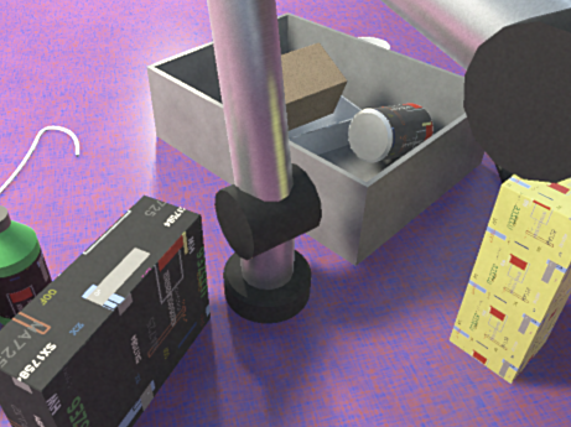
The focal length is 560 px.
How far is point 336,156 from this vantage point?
0.84m

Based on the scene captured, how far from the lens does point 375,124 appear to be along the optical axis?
75.4cm

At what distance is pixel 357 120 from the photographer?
77.5 cm

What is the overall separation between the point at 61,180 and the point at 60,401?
1.514ft

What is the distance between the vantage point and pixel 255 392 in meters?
0.54

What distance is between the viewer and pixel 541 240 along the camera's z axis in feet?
1.51

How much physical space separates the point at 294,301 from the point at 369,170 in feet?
0.97

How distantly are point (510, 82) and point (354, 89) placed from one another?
0.70 meters

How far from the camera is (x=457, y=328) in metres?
0.58

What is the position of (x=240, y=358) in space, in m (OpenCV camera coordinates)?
(-0.046, 0.147, 0.573)

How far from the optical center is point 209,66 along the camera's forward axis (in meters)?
0.88

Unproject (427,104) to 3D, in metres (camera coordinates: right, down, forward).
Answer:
(0.215, -0.165, 0.851)

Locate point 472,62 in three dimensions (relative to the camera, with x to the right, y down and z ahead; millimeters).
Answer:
(90, -73, 271)

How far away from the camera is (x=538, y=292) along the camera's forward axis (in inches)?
19.18

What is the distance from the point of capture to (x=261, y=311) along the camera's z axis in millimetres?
588
